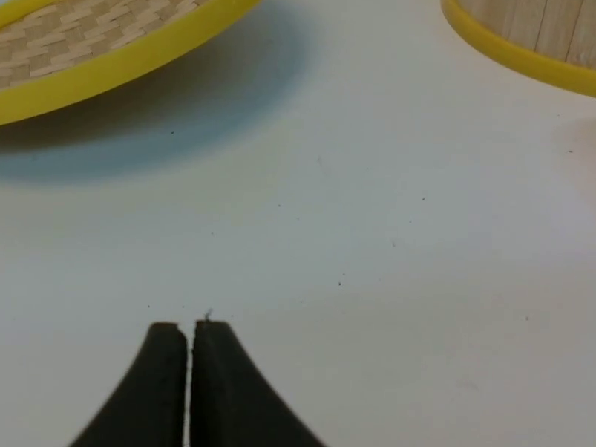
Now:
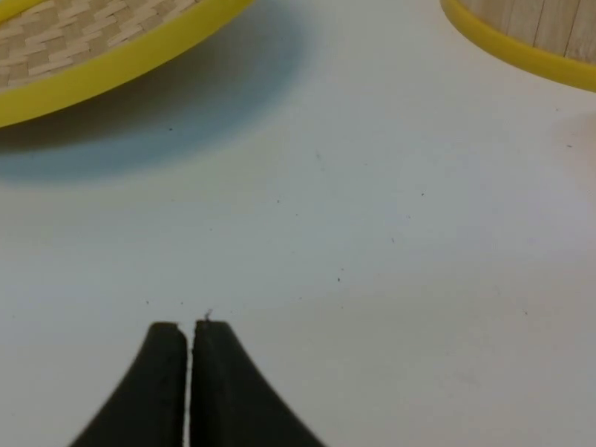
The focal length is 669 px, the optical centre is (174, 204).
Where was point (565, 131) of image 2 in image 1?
[567, 136]
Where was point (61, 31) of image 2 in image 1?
[64, 34]
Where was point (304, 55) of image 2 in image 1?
[306, 59]
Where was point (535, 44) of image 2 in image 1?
[536, 50]
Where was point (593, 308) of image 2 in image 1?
[594, 311]
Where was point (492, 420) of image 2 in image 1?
[493, 422]
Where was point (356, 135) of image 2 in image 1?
[357, 139]
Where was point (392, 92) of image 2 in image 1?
[393, 96]
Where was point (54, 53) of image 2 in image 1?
[56, 56]
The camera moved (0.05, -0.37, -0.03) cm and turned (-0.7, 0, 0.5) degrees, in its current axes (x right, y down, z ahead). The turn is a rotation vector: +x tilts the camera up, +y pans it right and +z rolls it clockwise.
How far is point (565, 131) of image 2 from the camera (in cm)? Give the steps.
Same point in image 1: (567, 136)
Lens distortion: small
Without the rotation = (567, 136) rotated by (0.7, 0, -0.5) degrees = (567, 124)
Shift in y = 124 − 131 = -7 px, too small to triangulate
Depth by eye ≈ 36.0 cm
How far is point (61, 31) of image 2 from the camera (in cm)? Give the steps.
Same point in image 1: (64, 34)
Lens distortion: small
Without the rotation = (64, 34) rotated by (0.7, 0, -0.5) degrees = (62, 26)
Shift in y = 26 − 31 = -5 px, too small to triangulate
Depth by eye ≈ 48.8 cm
